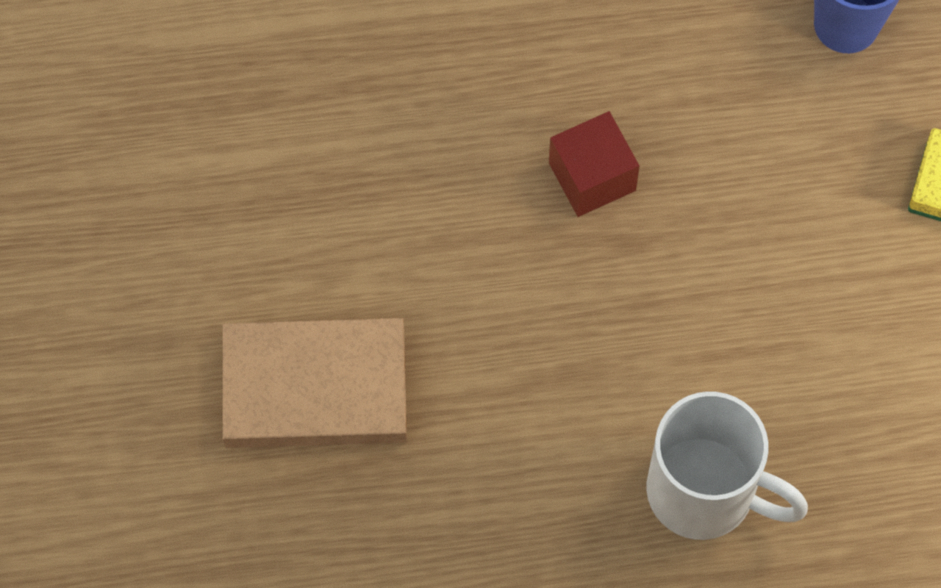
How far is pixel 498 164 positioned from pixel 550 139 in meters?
0.059

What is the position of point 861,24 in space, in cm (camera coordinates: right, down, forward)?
(27.6, -19.0, 190.8)

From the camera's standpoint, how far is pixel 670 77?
77.31 inches

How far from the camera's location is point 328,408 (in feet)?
6.081

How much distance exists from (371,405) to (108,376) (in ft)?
0.619

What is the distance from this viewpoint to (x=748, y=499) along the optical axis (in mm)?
1794

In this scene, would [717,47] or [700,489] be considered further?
[717,47]

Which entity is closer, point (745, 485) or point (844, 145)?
point (745, 485)

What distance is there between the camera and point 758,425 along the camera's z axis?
5.803 feet

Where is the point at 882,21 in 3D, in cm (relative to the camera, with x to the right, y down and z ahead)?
(29.3, -19.4, 192.1)

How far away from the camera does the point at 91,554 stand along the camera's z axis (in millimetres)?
1843

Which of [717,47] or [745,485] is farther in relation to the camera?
[717,47]

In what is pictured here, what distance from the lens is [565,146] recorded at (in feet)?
6.215

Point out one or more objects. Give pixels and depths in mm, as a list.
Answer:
- box (314, 383): 1860 mm

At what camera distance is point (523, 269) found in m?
1.913

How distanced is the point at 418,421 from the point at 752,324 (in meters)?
0.245

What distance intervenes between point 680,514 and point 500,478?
135 mm

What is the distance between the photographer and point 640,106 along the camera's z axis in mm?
1956
